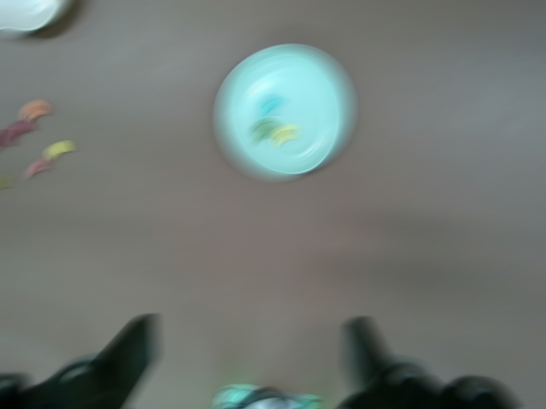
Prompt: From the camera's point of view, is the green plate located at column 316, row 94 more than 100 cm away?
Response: No.

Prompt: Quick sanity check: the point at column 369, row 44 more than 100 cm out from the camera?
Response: No.

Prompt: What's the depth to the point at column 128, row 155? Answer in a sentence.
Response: The camera is 57.1 cm from the point at column 128, row 155.

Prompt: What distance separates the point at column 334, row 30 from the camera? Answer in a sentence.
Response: I'd say 50.9 cm.

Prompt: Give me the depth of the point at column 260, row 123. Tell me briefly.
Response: Roughly 54.0 cm from the viewpoint.

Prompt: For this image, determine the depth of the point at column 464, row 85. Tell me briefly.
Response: Somewhere near 51.9 cm.

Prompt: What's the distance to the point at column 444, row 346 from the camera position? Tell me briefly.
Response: Roughly 63.3 cm.

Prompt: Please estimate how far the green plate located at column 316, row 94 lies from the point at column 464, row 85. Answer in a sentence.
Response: My estimate is 23.7 cm.

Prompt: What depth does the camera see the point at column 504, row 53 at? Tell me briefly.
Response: Depth: 50.5 cm.

